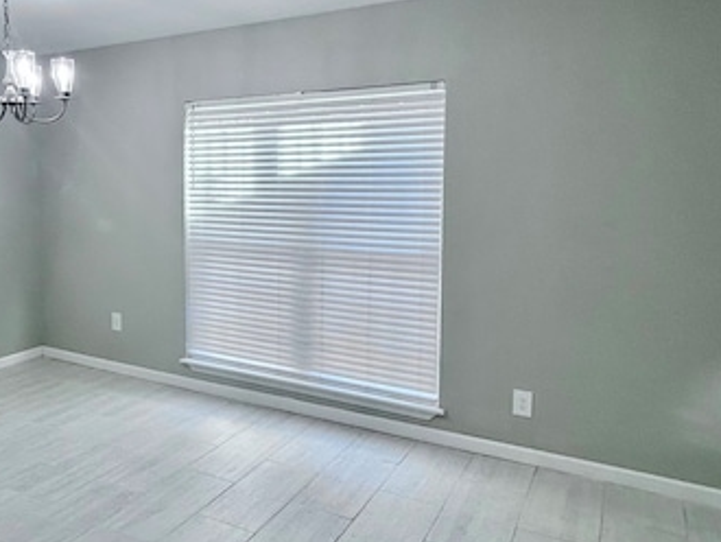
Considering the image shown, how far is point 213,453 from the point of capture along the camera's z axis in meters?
3.06

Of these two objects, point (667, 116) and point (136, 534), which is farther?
point (667, 116)

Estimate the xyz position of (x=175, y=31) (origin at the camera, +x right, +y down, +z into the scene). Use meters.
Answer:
(-1.19, -1.54, 3.60)

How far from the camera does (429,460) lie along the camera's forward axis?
3.22 m

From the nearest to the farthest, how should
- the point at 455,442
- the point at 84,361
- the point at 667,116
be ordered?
1. the point at 667,116
2. the point at 455,442
3. the point at 84,361

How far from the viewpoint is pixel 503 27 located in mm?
3011

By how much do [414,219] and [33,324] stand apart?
310 centimetres

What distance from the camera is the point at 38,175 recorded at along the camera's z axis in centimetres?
424

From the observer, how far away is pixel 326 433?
3439 mm

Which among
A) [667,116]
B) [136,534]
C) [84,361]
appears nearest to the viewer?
[136,534]

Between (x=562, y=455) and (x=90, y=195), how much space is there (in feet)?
11.1

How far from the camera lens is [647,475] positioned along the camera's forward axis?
10.0 ft

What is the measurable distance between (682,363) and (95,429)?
2913 millimetres

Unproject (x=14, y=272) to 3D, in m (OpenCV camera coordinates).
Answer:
(-2.63, 0.01, 4.14)

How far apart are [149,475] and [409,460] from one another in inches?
51.3

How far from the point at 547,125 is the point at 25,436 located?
10.2ft

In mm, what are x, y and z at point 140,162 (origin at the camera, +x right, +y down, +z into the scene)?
(-1525, -747, 3881)

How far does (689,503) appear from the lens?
298cm

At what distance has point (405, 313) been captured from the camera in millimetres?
3385

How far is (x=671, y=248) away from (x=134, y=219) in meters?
3.10

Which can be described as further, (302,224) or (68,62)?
(302,224)

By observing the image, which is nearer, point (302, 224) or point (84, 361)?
point (302, 224)

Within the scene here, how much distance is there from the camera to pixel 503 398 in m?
3.24
